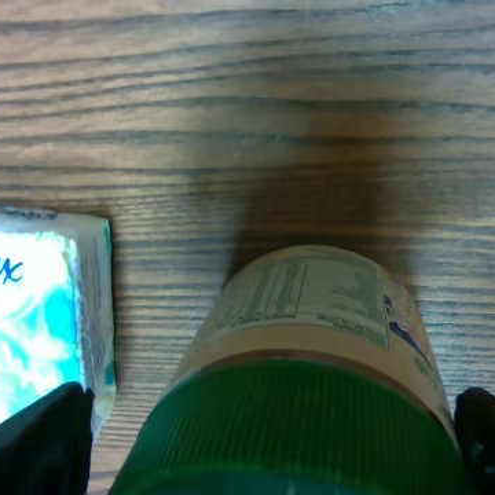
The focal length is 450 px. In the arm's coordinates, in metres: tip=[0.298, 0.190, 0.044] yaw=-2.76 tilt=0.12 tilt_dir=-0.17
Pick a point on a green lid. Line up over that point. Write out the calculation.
Green lid: pixel (268, 426)
Where the gripper would land: (301, 297)
Error right in the picture ≈ 0.000 m
Error up in the picture ≈ 0.018 m (as if seen from straight overhead; perspective puts the point's pixel below the landing spot)
Picture right, in the arm's axes = (cos(yaw), sin(yaw)) = (cos(-2.76), sin(-2.76)) = (-0.928, -0.372)
Picture up, in the arm's axes = (-sin(yaw), cos(yaw)) = (0.372, -0.928)
Move = error right × picture right + error up × picture up = 0.000 × (-0.928, -0.372) + 0.018 × (0.372, -0.928) = (0.007, -0.017) m
Target = tip + move = (0.298, 0.190) + (0.007, -0.017) = (0.305, 0.173) m
Length of the move = √(0.007² + (-0.017)²) = 0.018 m
Lined up before the move (within 0.02 m)? 0.018 < 0.02, so yes
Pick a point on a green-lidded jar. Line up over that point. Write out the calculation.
Green-lidded jar: pixel (303, 406)
Where the gripper would land: (301, 297)
Error right in the picture ≈ 0.004 m
Error up in the picture ≈ 0.019 m (as if seen from straight overhead; perspective puts the point's pixel below the landing spot)
Picture right, in the arm's axes = (cos(yaw), sin(yaw)) = (cos(-2.76), sin(-2.76)) = (-0.928, -0.372)
Picture up, in the arm's axes = (-sin(yaw), cos(yaw)) = (0.372, -0.928)
Move = error right × picture right + error up × picture up = 0.004 × (-0.928, -0.372) + 0.019 × (0.372, -0.928) = (0.003, -0.019) m
Target = tip + move = (0.298, 0.190) + (0.003, -0.019) = (0.301, 0.171) m
Length of the move = √(0.003² + (-0.019)²) = 0.019 m
Lined up before the move (within 0.02 m)? 0.019 < 0.02, so yes
